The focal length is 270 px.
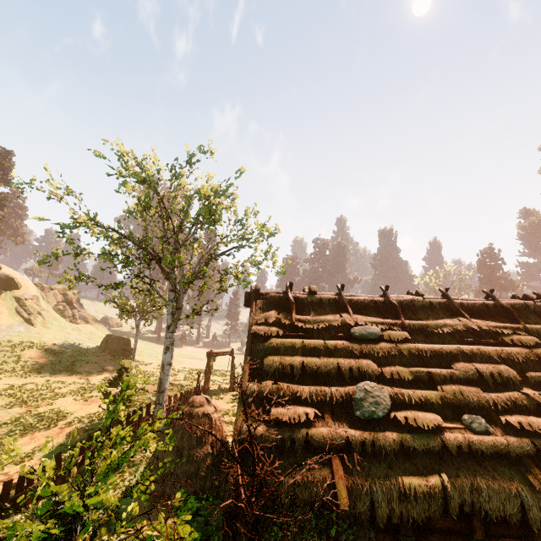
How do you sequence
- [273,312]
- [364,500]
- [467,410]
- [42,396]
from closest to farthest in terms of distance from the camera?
[364,500], [467,410], [273,312], [42,396]

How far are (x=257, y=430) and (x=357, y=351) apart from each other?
11.9ft

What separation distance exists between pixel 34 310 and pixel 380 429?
45.0 m

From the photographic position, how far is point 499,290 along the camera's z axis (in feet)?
193

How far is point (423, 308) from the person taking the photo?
32.2 feet

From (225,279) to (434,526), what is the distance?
1386 cm

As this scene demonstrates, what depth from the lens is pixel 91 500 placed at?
347cm

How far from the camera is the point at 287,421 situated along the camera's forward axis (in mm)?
6023

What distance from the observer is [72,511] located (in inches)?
142

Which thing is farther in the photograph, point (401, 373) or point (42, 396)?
point (42, 396)

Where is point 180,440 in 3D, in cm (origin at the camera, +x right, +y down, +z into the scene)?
(-339, 641, 1018)

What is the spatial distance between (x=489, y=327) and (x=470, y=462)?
4928 mm

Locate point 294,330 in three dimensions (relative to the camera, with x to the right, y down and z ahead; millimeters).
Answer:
(786, 1943, 8820)

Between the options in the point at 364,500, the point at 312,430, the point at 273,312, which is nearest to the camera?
the point at 364,500

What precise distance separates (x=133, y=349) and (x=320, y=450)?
1356 inches

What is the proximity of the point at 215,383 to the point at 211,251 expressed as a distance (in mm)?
54249

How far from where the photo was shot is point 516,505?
5.13m

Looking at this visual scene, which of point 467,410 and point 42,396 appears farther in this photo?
point 42,396

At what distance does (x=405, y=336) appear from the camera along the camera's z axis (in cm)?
842

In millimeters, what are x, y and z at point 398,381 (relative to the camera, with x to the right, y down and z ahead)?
(3449, 2994, 7285)

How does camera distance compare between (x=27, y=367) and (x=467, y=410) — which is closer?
(x=467, y=410)

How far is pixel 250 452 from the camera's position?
225 inches

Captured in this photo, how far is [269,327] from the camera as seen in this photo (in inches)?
340
